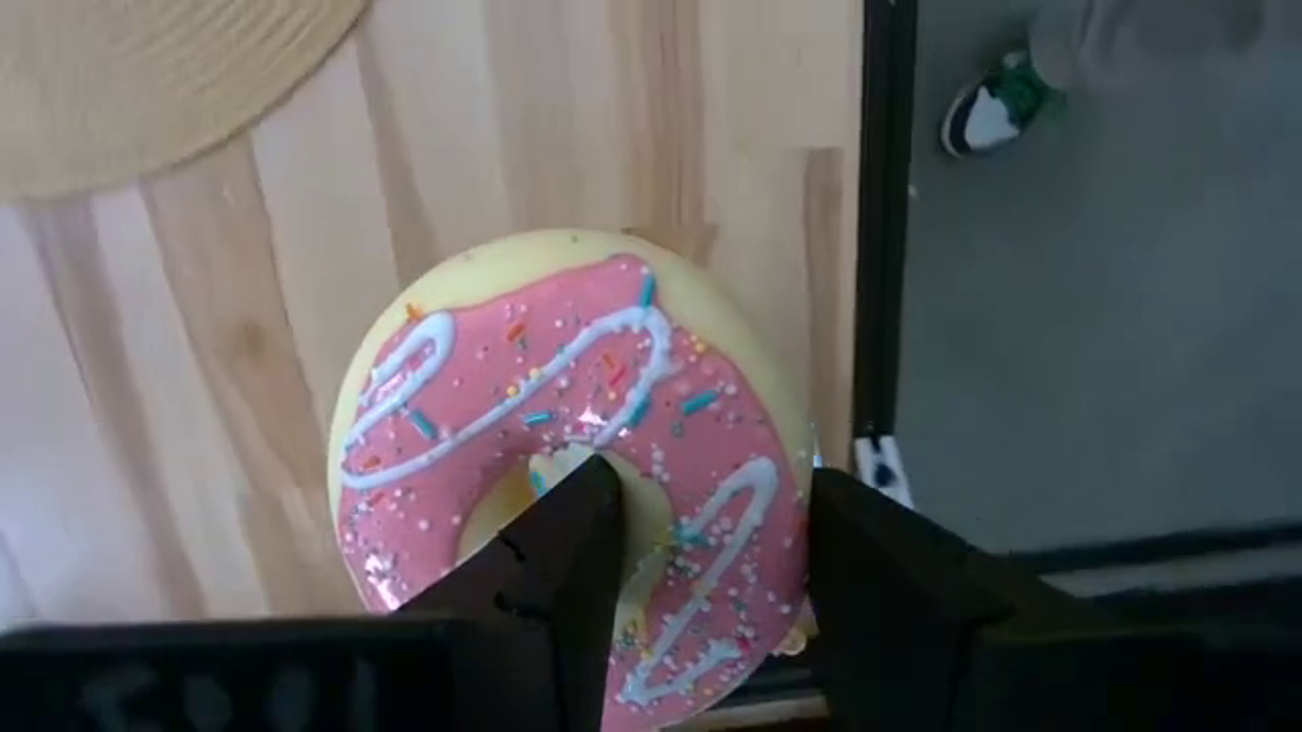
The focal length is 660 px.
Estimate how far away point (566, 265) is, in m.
0.094
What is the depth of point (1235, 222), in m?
1.060
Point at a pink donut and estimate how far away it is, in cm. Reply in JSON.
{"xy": [468, 387], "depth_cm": 9.4}
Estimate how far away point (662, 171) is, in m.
0.258
